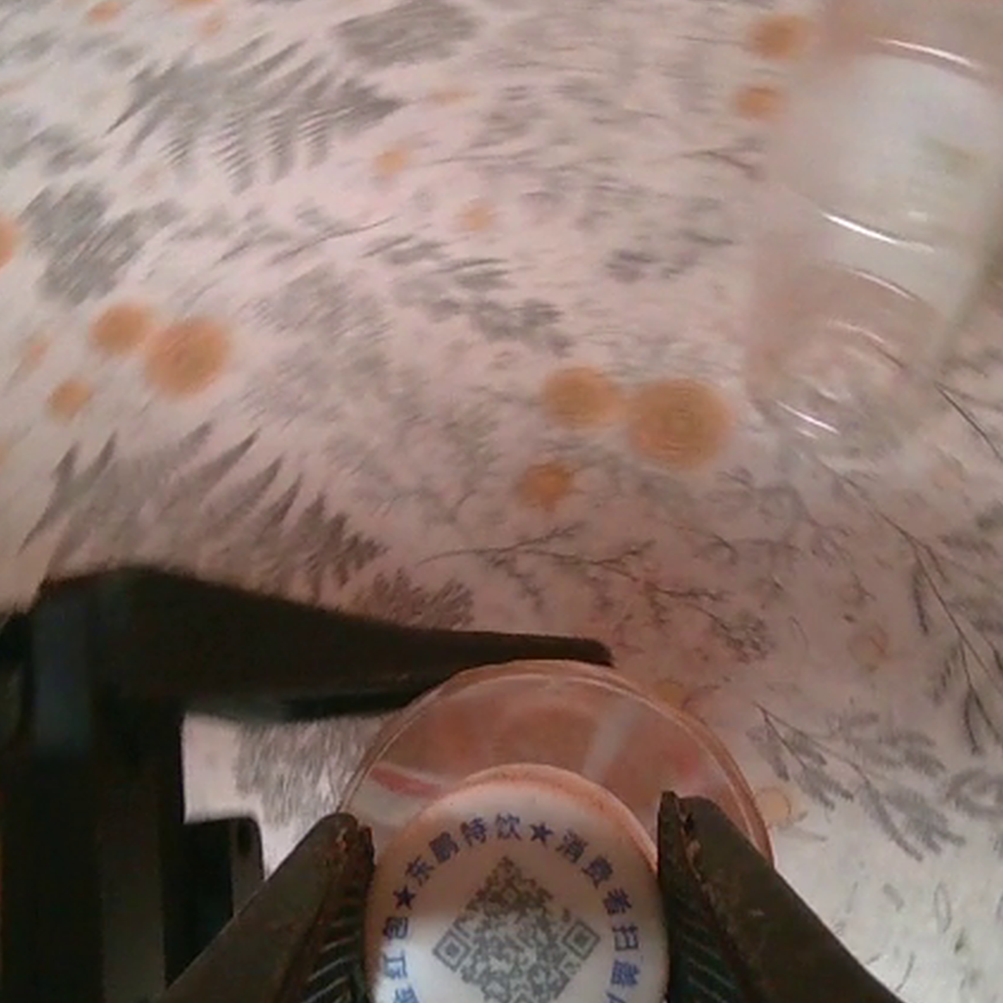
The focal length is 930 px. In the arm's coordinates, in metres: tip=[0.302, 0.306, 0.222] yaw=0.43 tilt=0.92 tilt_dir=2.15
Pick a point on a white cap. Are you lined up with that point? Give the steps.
White cap: pixel (518, 947)
Going straight down, the gripper lands at: (642, 933)
Gap right in the image ≈ 0.005 m, after correcting for the viewing angle (in raw pixels, the point is left of the landing spot)
Gap up in the image ≈ -0.010 m
Image right, in the arm's axes = (cos(yaw), sin(yaw)) = (cos(0.43), sin(0.43)) = (0.909, 0.417)
Image up, in the arm's axes = (-sin(yaw), cos(yaw)) = (-0.417, 0.909)
Move = gap right × image right + gap up × image up = 0.005 × (0.909, 0.417) + (-0.010) × (-0.417, 0.909) = (0.009, -0.007) m
Goal = tip + move = (0.302, 0.306) + (0.009, -0.007) = (0.311, 0.299) m
Distance to move = √(0.009² + (-0.007)²) = 0.011 m
Lined up (within 0.02 m)? 0.011 < 0.02, so yes
